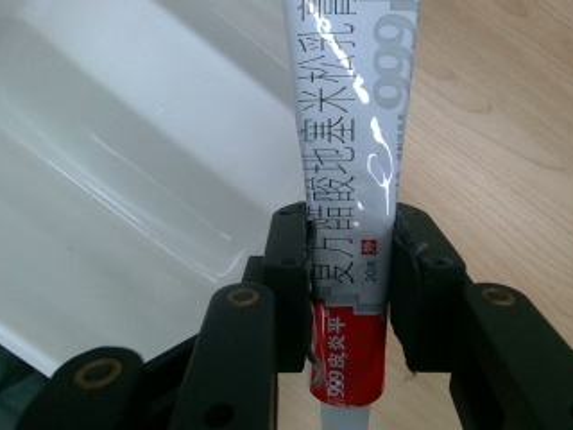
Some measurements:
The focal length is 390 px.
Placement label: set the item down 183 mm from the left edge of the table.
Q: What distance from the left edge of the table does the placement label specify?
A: The placement label specifies a distance of 183 mm.
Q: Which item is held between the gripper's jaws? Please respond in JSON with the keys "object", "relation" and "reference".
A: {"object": "ointment tube", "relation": "between", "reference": "gripper jaws"}
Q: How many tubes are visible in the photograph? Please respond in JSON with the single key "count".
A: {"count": 1}
Q: Quick one: depth of the tube at (350, 135)? Tell me briefly.
A: 84 mm.
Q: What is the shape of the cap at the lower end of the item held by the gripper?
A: Roughly cylindrical
